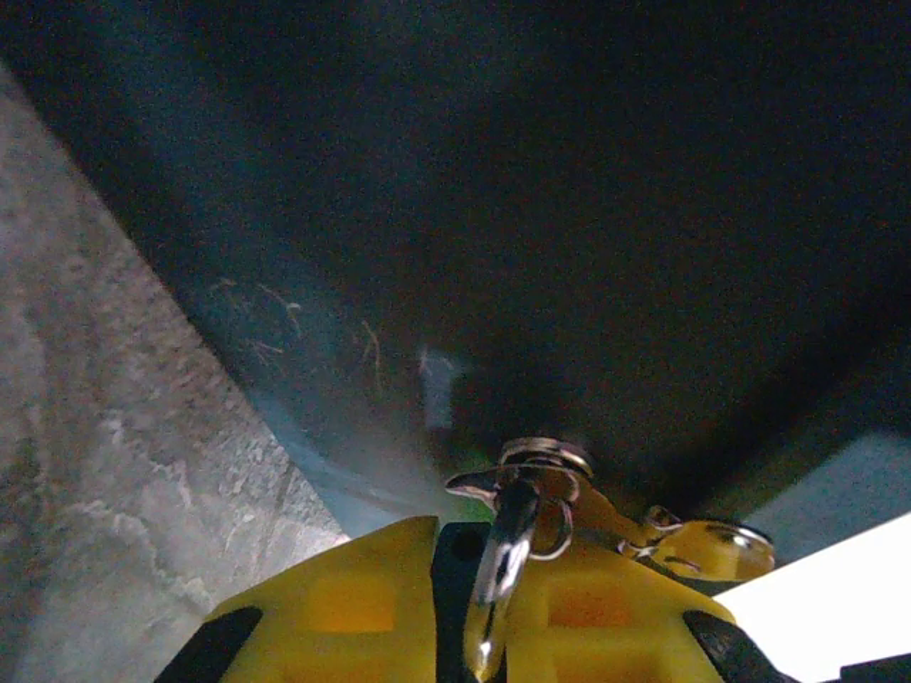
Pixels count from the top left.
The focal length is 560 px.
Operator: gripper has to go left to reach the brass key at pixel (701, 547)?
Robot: no
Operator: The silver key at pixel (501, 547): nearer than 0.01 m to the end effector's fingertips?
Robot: no
